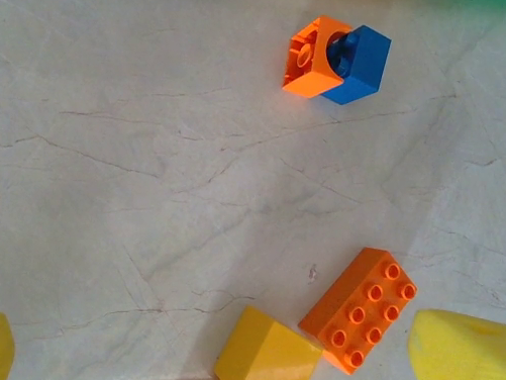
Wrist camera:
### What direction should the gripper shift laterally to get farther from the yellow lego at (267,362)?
Left.

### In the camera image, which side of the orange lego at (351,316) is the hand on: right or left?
Left.

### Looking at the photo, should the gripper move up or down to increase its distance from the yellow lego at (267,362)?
Up.

